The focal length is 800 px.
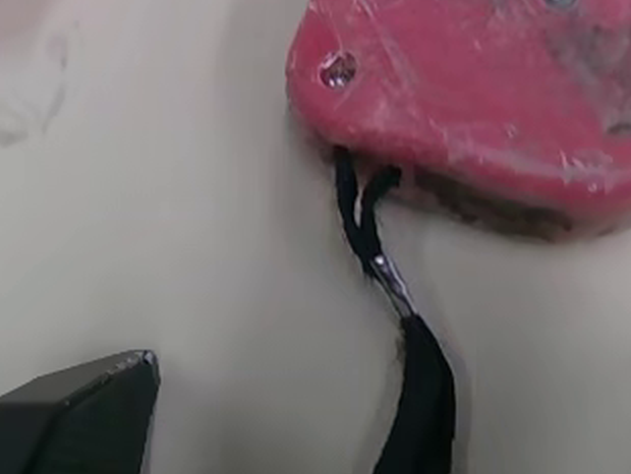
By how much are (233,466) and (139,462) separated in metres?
0.013

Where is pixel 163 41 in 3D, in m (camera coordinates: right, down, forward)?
(-0.022, -0.029, 0.122)

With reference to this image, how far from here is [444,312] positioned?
10.4 cm

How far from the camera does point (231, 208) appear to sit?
11.1 centimetres

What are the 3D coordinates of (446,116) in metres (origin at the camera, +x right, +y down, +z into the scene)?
(0.015, -0.014, 0.094)

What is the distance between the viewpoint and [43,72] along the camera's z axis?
12.0cm

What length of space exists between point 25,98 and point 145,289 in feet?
0.115

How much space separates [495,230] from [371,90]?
0.090ft

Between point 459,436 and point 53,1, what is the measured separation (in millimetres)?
88

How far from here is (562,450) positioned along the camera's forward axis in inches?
3.86

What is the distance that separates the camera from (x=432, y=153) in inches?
3.66

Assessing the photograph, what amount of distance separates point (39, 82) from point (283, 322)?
0.052 m

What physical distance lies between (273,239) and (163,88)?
2.9cm

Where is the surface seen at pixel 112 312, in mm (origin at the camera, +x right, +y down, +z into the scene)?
(-27, 10, 107)

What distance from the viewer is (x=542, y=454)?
0.098m

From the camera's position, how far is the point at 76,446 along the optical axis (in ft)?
0.242

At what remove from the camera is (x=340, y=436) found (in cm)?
9.9

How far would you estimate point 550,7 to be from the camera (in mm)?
98
